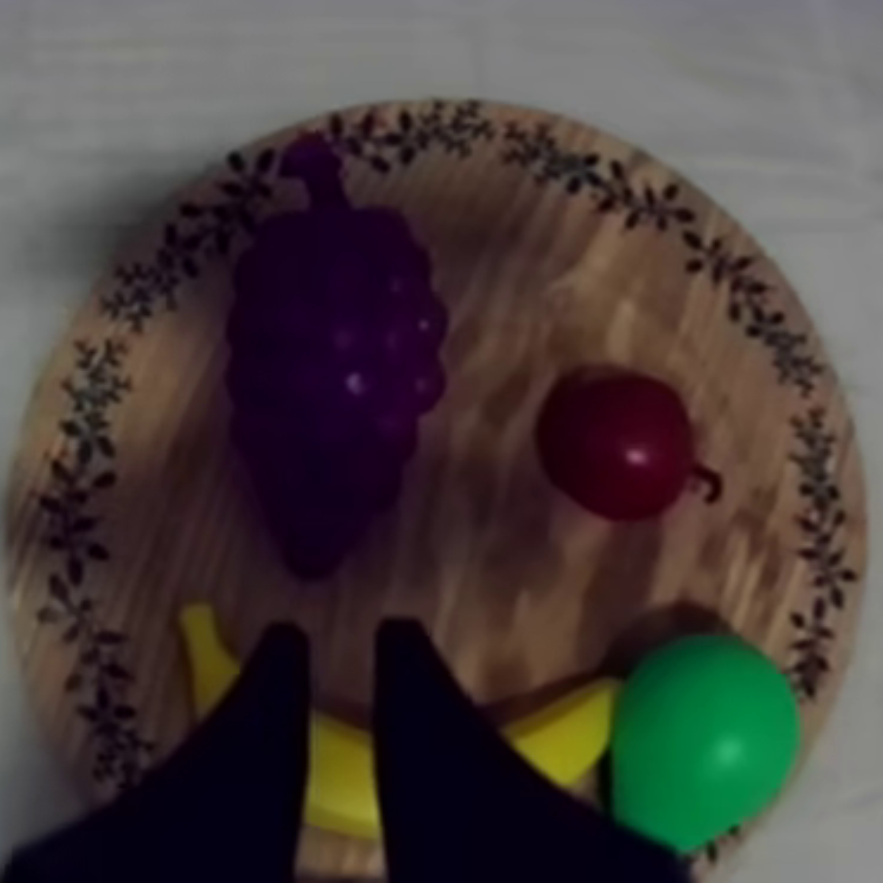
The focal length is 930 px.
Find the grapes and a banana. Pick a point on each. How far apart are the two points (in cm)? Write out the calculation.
Grapes: at (335, 371), depth ≈ 26.6 cm
Banana: at (566, 734), depth ≈ 29.0 cm
Offset across the image ≈ 13.9 cm
Depth offset = 29.0 − 26.6 = 2.4 cm
Straight-line distance = √(offset across the image² + depth offset²) = √(13.9² + 2.4²) = 14.1 cm
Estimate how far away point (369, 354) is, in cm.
26.7
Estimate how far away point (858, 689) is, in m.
0.345
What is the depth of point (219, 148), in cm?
31.0
